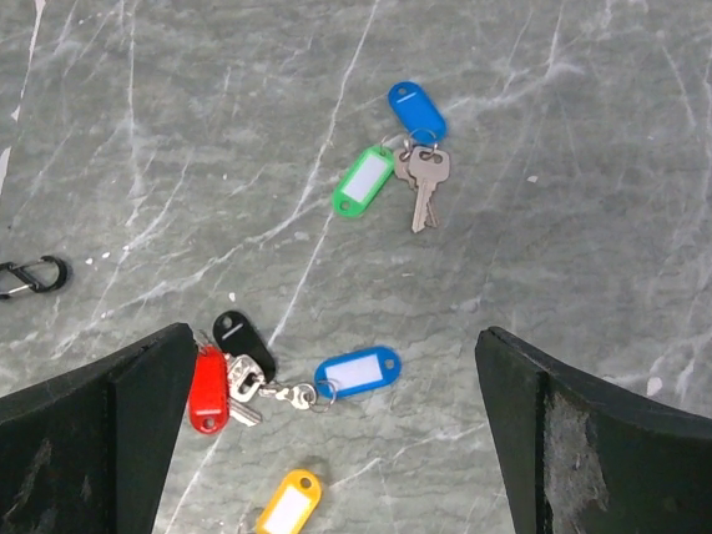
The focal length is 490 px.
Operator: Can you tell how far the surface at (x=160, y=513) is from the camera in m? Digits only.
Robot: 0.267
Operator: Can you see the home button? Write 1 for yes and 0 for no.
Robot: 0
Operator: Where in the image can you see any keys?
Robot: (x=245, y=379)
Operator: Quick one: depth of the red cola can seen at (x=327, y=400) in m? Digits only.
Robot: Not found
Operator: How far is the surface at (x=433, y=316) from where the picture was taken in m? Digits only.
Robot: 0.280
